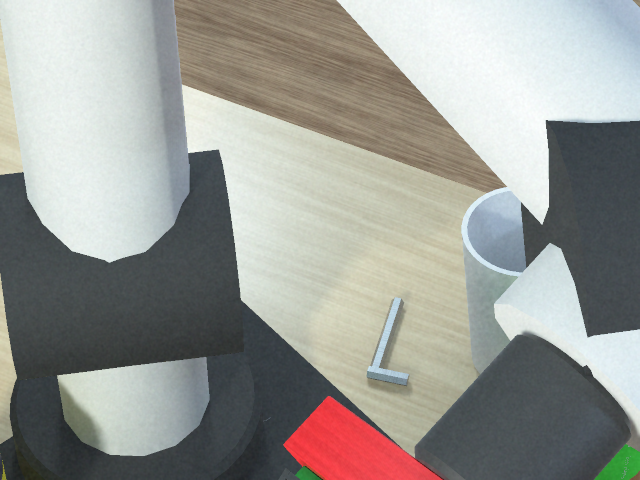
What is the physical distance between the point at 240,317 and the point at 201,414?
11.8 centimetres

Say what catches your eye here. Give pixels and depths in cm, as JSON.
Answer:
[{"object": "hex key", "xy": [384, 348], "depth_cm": 121.6}]

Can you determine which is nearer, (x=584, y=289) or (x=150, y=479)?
(x=584, y=289)

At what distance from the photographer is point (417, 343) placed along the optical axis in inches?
48.28

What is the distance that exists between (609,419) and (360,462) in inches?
3.58

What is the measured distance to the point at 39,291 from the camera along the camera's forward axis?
102.4 centimetres

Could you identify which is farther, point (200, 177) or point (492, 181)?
point (492, 181)

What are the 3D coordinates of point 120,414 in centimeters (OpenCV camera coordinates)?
(-10.3, 9.0, 110.6)

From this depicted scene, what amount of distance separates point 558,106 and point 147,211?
319 millimetres

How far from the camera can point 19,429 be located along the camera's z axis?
3.756ft

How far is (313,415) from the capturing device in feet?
2.581

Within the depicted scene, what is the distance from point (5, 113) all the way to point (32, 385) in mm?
252

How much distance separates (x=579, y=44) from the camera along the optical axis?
2.447 ft

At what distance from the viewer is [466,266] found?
3.771 feet

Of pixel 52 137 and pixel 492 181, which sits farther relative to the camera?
pixel 492 181

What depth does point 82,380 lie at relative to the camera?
3.589 feet

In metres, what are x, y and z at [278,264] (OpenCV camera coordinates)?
(-0.025, 0.014, 1.268)

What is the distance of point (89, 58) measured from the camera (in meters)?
0.956
